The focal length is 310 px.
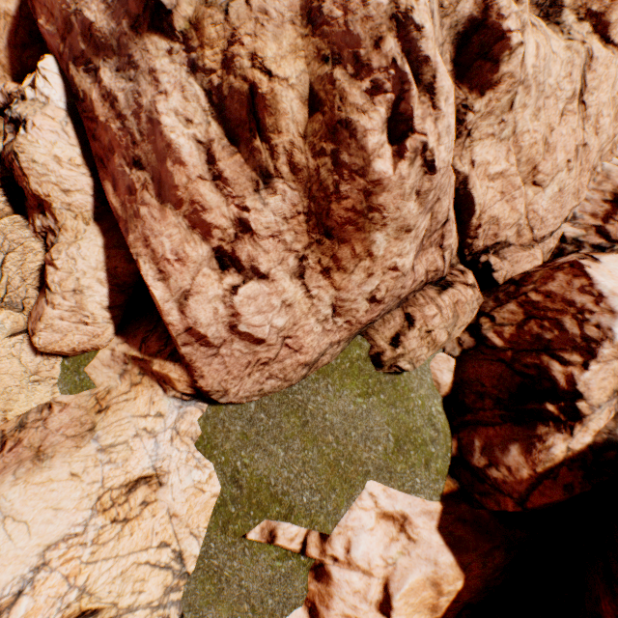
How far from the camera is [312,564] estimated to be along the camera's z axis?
6125mm

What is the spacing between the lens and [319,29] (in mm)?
4176

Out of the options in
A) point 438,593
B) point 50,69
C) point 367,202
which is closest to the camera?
point 367,202

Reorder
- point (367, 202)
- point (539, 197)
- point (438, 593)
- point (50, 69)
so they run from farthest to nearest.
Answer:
point (539, 197), point (438, 593), point (50, 69), point (367, 202)

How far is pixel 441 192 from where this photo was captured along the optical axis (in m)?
5.34

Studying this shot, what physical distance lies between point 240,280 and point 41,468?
465 centimetres

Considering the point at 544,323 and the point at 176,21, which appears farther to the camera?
the point at 544,323

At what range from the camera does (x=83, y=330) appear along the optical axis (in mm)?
6211

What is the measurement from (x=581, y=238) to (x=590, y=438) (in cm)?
494

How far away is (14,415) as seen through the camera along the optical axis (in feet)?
20.6

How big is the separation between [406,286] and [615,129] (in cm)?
701

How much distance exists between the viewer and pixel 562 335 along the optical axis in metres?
5.98

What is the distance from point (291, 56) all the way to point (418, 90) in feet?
6.00

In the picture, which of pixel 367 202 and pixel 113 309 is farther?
pixel 113 309

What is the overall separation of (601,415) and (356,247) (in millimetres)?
5482

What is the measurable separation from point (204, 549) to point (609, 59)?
13204mm

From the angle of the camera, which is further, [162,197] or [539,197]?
[539,197]

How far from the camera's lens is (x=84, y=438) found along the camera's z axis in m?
5.68

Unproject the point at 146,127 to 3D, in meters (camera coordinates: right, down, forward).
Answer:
(-2.56, -2.85, 4.87)

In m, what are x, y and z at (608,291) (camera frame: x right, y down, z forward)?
(5.80, -0.35, 5.97)

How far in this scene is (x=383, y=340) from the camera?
6.54 metres

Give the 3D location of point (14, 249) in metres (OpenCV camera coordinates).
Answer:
(-5.94, -1.20, 6.22)

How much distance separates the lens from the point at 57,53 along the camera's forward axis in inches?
222
